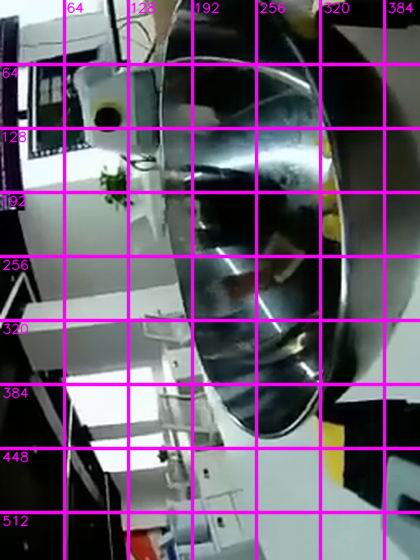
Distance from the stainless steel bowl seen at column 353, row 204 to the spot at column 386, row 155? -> 0.02 m.
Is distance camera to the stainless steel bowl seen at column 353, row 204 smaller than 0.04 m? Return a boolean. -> False
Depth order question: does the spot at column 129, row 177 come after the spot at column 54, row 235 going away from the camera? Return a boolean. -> False
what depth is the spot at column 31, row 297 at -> 4.62 m.
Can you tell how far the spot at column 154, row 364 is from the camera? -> 4.64 m.
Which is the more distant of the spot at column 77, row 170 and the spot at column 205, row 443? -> The spot at column 77, row 170.
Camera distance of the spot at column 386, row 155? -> 0.07 m.
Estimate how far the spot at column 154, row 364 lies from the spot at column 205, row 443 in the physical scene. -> 2.39 m.
